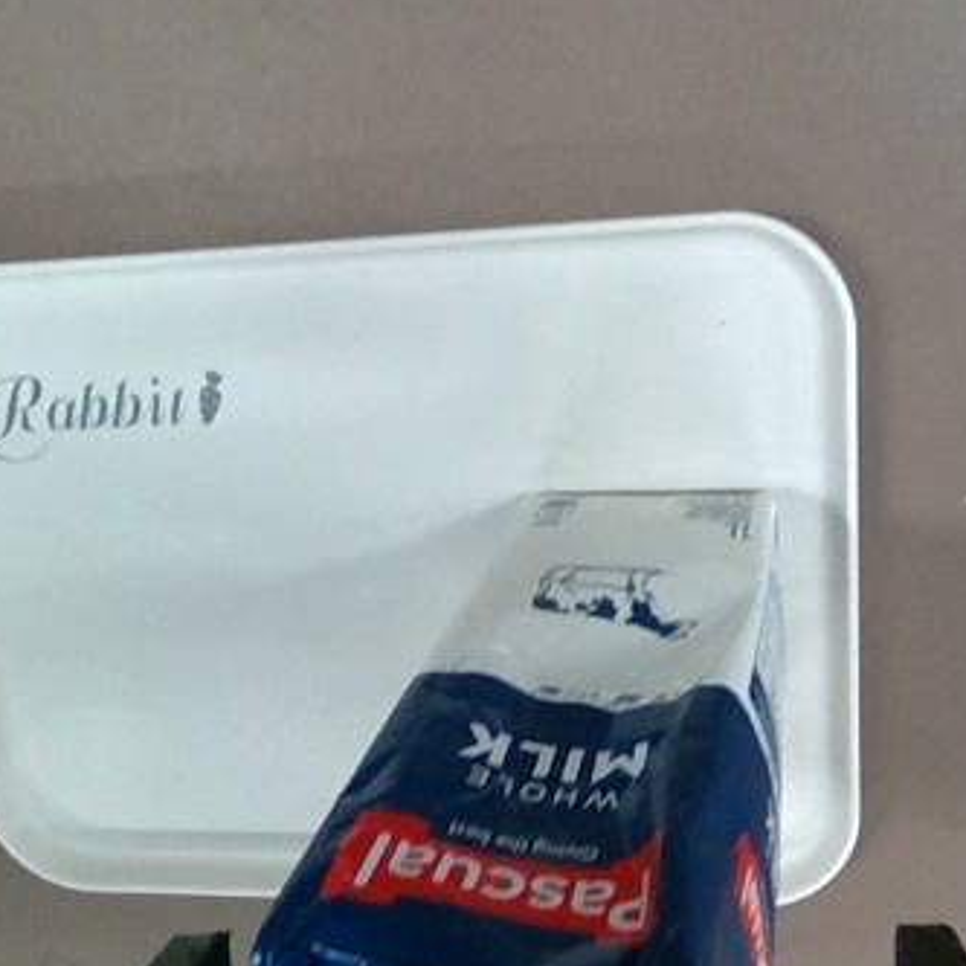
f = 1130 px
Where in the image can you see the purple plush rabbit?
not visible

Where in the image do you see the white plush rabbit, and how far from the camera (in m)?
no white plush rabbit visible

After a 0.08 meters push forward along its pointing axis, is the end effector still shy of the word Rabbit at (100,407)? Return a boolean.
true

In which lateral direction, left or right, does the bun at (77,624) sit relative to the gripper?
not visible

